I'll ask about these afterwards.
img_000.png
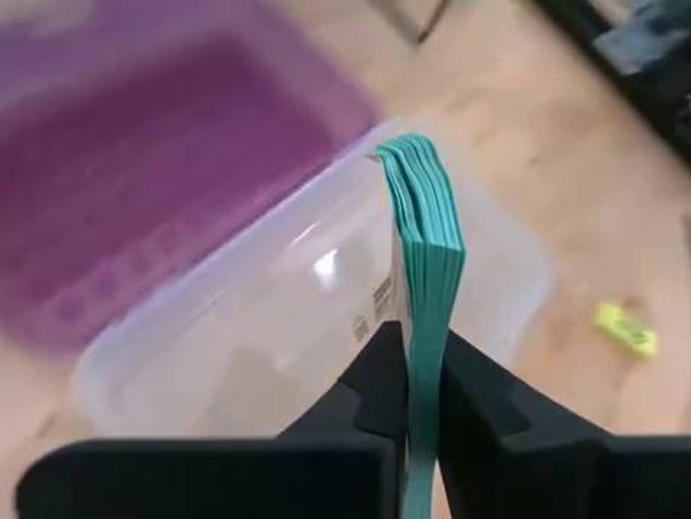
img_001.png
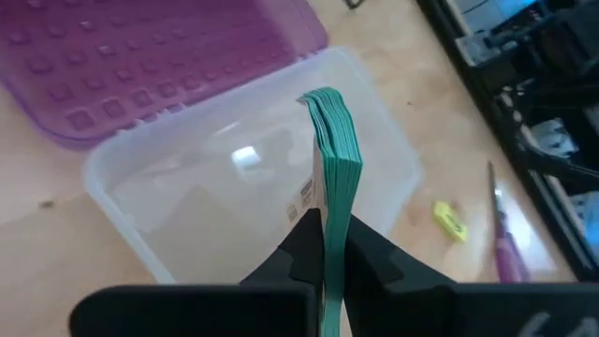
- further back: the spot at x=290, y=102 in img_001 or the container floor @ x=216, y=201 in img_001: The spot at x=290, y=102 in img_001.
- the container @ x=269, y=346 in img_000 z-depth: 22 cm.
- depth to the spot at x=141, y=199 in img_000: 23 cm.
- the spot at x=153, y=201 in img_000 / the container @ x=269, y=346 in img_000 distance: 9 cm.
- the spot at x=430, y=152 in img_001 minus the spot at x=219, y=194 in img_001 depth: 17 cm.
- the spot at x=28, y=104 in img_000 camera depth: 23 cm.
